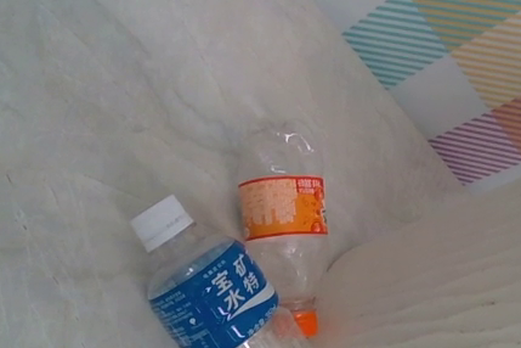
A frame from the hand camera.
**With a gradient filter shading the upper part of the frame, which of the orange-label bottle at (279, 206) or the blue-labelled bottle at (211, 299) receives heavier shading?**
the orange-label bottle

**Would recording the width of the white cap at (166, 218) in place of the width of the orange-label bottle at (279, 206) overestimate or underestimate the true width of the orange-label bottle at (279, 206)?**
underestimate

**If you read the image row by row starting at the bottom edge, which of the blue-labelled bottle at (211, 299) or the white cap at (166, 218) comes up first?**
the blue-labelled bottle

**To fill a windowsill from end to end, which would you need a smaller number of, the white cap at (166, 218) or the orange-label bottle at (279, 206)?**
the orange-label bottle

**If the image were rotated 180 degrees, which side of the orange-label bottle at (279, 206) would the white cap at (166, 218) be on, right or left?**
right

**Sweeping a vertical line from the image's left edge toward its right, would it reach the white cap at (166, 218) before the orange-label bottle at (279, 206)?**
yes

